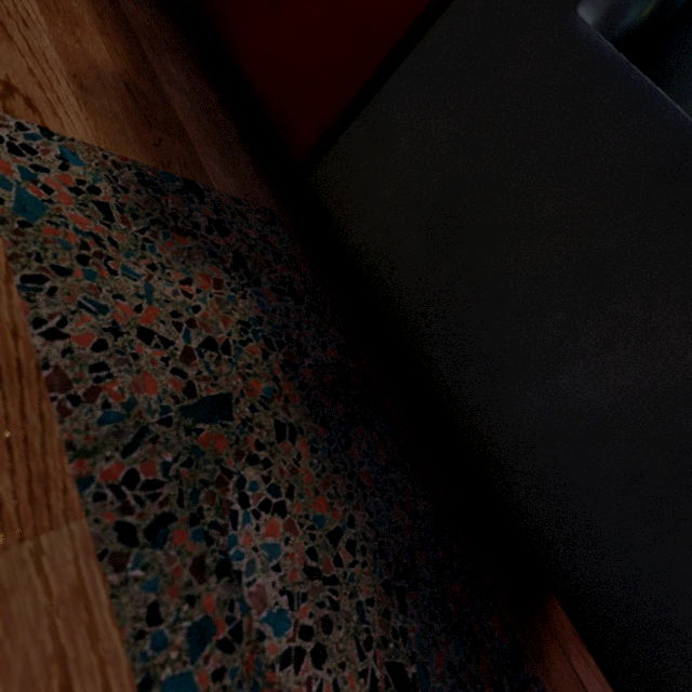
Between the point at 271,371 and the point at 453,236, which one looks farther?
the point at 453,236

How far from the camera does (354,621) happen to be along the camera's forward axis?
1.26 ft

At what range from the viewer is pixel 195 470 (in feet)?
1.15

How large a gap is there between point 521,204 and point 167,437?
1.82 ft

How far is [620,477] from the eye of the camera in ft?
1.53

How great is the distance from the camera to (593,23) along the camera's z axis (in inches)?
20.2

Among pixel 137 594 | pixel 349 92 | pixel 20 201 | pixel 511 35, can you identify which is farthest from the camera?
pixel 349 92

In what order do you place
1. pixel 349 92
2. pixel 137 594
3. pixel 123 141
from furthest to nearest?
1. pixel 349 92
2. pixel 123 141
3. pixel 137 594

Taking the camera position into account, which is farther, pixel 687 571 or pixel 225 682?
pixel 687 571

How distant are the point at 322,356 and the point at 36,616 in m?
0.45

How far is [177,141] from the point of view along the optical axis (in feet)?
2.18

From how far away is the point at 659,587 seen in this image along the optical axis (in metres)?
0.45

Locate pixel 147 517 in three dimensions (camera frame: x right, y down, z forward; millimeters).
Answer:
(-172, 149, 300)

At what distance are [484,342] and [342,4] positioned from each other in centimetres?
68

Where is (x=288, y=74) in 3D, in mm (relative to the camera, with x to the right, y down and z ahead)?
(-121, -570, 726)

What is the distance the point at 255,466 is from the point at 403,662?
29 cm

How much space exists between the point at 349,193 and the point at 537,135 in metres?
0.32

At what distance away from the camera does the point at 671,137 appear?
1.38 feet

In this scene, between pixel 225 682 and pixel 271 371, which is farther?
pixel 271 371

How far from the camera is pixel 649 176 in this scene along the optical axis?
0.43m

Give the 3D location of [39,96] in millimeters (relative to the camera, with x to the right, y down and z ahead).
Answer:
(-419, -341, 473)

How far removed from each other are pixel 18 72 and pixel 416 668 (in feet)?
3.02

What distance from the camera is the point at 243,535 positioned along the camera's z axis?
35 cm
